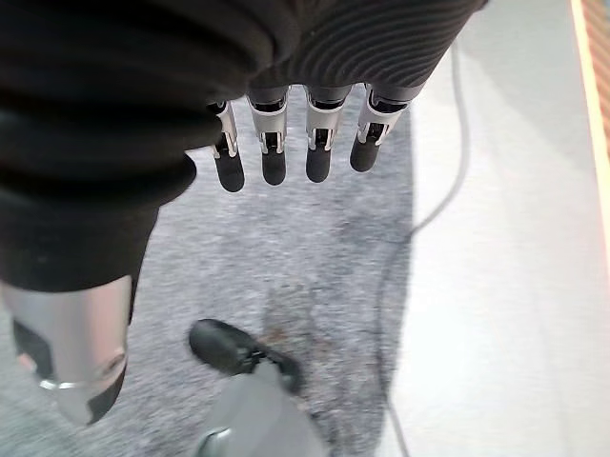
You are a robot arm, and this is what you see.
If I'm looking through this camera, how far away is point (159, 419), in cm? 49.3cm
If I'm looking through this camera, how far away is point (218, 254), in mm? 559mm
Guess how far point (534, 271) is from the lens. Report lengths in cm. 61.5cm
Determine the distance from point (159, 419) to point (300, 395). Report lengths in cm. 23.1cm
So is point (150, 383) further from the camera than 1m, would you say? No
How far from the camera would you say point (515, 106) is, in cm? 72.9cm
